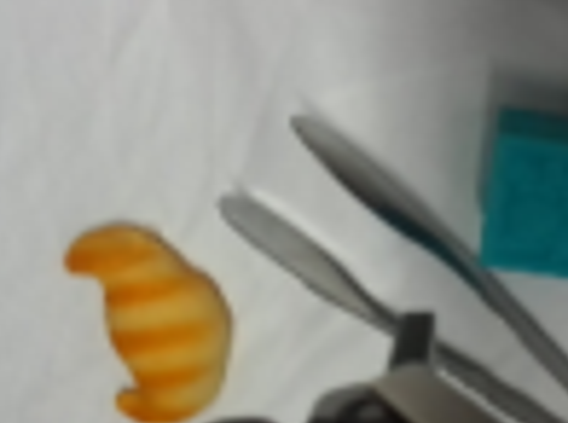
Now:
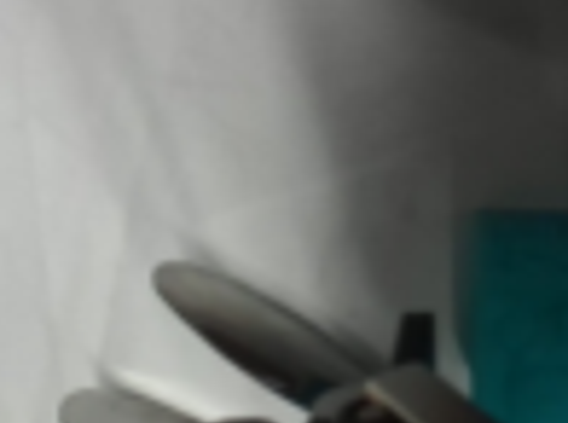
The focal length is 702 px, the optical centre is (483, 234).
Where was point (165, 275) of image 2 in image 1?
[298, 121]
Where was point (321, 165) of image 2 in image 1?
[402, 63]
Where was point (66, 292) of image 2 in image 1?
[224, 130]
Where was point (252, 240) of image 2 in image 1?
[350, 108]
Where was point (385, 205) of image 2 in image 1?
[440, 95]
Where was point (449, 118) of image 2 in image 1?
[489, 41]
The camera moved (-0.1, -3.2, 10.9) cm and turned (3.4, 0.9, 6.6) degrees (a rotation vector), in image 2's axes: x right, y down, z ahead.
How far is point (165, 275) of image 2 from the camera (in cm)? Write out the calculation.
Match in image 1: (298, 121)
Lens distortion: small
Without the rotation = (298, 121) rotated by (-3.4, -0.9, -6.6) degrees = (278, 185)
Disparity in x = 278 - 165 = 113 px
Pixels from centre = 278 - 483 = -205 px
Depth = (focal length * move right - pixels from centre * move ahead) / disparity = (702 * (-0.1) - (-205) * 10.9) / 113 = (-70.2 - (-2234.5)) / 113 = 2164.3 / 113 = 19.2 cm
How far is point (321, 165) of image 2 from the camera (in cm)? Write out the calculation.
Match in image 1: (402, 63)
Lens distortion: small
Without the rotation = (402, 63) rotated by (-3.4, -0.9, -6.6) degrees = (375, 117)
Disparity in x = 375 - 321 = 54 px
Pixels from centre = 375 - 483 = -108 px
Depth = (focal length * move right - pixels from centre * move ahead) / disparity = (702 * (-0.1) - (-108) * 10.9) / 54 = (-70.2 - (-1177.2)) / 54 = 1107 / 54 = 20.5 cm
